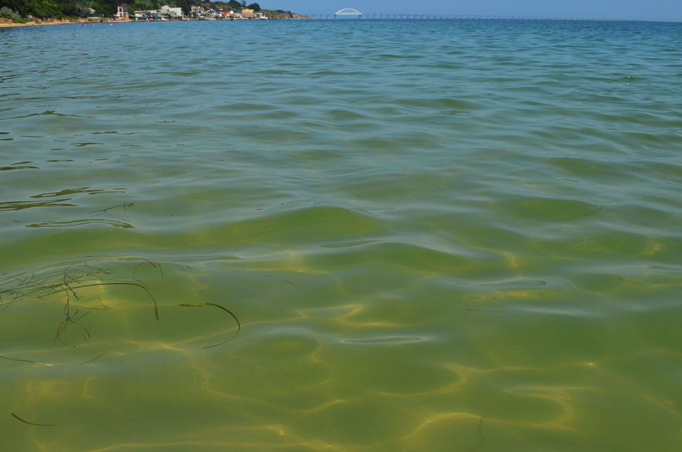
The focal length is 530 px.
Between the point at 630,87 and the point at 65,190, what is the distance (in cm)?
871

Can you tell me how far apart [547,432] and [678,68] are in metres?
12.5

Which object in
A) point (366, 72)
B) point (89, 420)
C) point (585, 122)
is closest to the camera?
point (89, 420)

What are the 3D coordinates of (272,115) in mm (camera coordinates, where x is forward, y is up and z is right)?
(6291, 1324, -823)

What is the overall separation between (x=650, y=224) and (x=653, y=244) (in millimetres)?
328

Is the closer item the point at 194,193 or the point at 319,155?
the point at 194,193

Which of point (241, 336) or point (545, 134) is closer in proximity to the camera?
point (241, 336)

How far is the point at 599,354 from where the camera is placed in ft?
6.81

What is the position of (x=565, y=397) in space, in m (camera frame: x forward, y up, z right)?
(1.83, -0.59, 0.77)

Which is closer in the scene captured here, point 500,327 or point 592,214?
point 500,327

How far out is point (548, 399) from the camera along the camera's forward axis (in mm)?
1813

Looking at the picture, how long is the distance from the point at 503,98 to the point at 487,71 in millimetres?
3319

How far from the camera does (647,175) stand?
431 cm

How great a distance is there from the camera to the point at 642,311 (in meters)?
2.38

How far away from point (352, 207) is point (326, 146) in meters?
1.70

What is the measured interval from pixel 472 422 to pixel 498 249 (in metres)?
1.41

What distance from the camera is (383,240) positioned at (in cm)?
297

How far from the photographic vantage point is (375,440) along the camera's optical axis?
1.60 m

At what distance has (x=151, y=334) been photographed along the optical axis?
2.07 m

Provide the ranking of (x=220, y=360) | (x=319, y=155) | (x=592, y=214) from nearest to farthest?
(x=220, y=360), (x=592, y=214), (x=319, y=155)

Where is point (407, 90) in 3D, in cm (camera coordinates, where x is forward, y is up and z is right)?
(809, 208, 102)

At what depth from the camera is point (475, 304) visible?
7.78ft

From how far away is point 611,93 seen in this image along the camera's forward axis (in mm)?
8205
